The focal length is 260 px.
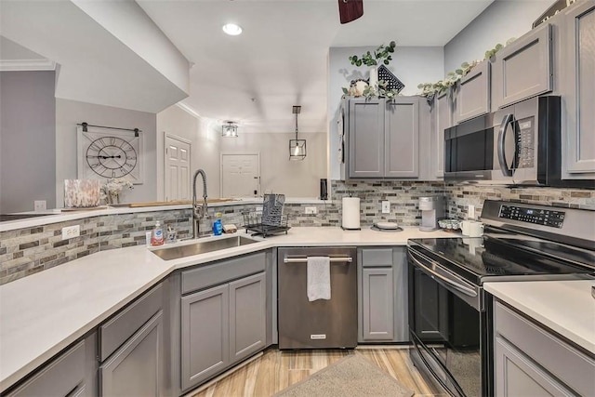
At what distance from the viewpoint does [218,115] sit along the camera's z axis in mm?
5254

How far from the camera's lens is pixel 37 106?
296 cm

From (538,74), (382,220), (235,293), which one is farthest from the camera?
(382,220)

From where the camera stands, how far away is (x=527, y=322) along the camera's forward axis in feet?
3.23

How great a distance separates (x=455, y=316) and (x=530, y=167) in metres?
0.86

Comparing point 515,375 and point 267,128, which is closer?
point 515,375

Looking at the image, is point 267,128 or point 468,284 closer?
point 468,284

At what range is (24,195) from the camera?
2920 millimetres

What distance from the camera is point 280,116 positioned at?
17.8 ft

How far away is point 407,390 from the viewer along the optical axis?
1.70 meters

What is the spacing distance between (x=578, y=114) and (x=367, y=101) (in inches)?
57.9

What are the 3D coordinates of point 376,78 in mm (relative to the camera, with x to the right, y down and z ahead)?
(754, -1137, 2482)

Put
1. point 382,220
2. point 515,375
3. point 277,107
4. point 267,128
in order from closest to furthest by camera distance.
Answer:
1. point 515,375
2. point 382,220
3. point 277,107
4. point 267,128

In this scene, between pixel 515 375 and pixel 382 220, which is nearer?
pixel 515 375

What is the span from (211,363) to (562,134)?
2.31 metres

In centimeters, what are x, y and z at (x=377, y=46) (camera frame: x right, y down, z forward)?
(82, -156, 268)

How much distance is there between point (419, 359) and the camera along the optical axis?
1.85 m

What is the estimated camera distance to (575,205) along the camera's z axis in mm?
1417

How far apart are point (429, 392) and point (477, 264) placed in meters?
0.97

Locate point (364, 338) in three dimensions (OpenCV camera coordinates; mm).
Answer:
(545, 1135, 2117)

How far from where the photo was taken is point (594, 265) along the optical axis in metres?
1.21

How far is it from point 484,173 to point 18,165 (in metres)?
4.41

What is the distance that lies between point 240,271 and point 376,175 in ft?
4.72
